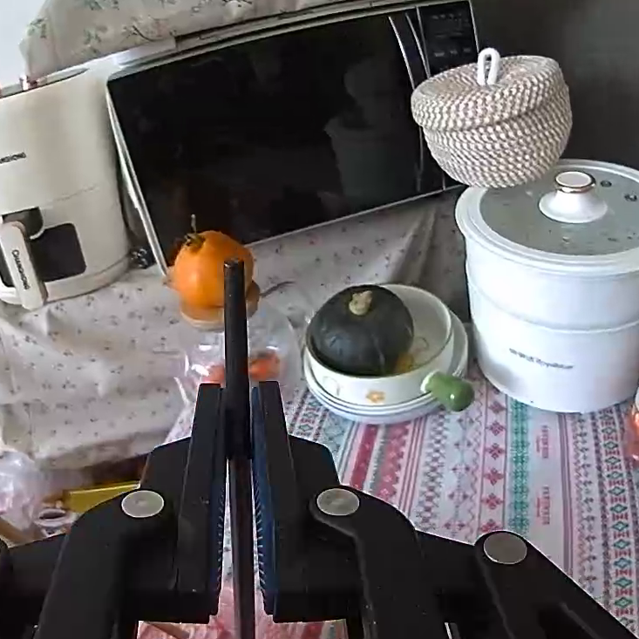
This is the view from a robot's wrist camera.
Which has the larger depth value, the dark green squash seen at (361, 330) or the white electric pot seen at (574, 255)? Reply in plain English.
The dark green squash, I'd say.
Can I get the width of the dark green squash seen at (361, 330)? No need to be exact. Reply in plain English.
10 centimetres or so.
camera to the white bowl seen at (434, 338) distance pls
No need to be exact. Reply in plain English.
About 50 centimetres from the camera.
